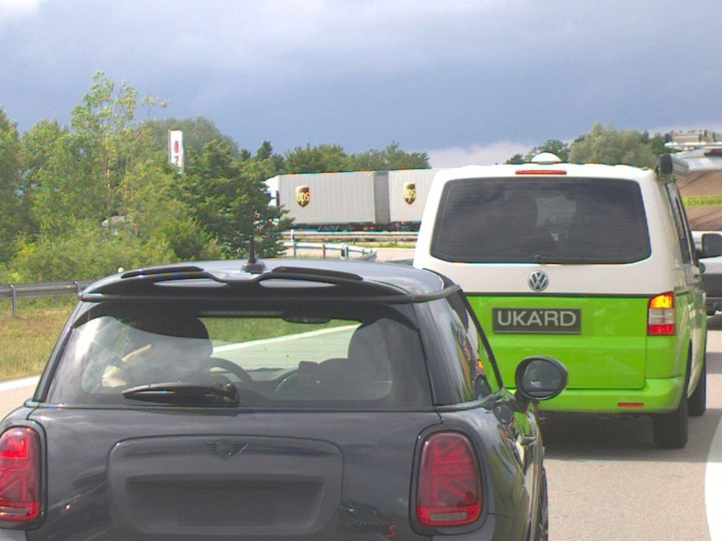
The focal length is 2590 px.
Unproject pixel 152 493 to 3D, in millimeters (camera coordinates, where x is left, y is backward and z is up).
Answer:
(589, -7298, -627)

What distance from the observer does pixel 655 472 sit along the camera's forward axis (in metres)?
16.2

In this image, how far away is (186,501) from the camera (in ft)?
24.0

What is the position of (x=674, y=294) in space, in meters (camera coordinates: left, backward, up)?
(-2.02, -16.75, -0.16)

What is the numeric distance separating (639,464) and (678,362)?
70cm

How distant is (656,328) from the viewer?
55.1 ft

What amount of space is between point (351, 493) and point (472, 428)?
1.30ft

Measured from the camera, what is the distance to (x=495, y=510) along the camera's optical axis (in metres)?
7.37

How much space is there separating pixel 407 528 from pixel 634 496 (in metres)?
7.61

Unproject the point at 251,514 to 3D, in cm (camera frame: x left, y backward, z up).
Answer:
(31, -740, -70)

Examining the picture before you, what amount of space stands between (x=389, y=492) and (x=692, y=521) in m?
6.52

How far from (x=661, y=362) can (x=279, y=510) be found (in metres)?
9.73

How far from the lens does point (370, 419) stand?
722cm

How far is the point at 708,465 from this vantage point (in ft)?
54.4

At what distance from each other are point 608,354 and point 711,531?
12.1ft

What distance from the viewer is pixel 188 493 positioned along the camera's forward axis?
24.0 ft

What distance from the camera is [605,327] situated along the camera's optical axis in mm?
16818

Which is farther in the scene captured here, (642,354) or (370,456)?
(642,354)

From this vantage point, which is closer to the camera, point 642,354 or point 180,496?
point 180,496

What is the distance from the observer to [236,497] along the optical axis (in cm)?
743
